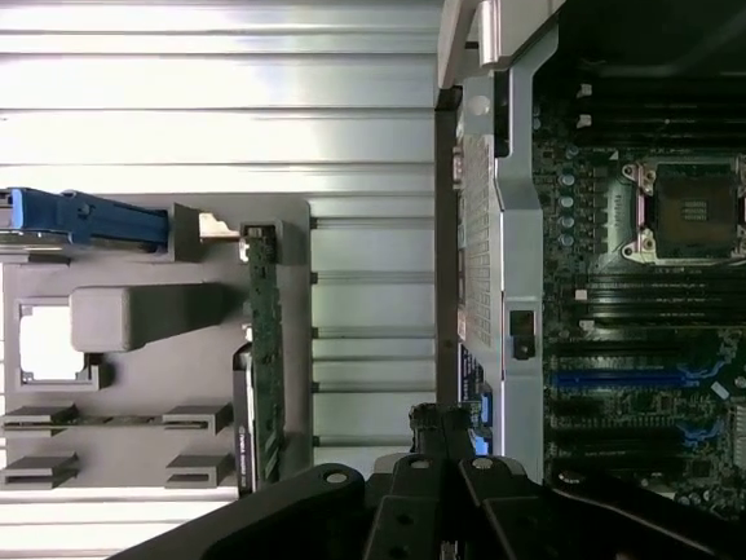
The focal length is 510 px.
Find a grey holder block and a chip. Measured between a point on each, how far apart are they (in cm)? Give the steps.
Grey holder block: pixel (188, 471), depth ≈ 34.1 cm
Chip: pixel (696, 194), depth ≈ 35.2 cm
Gap across the image ≈ 39.7 cm
Depth gap = 35.2 - 34.1 = 1.1 cm
Distance = √(gap across the image² + depth gap²) = √(39.7² + 1.1²) = 39.7 cm
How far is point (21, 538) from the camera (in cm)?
37.3
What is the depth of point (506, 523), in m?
0.084
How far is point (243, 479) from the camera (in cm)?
29.3
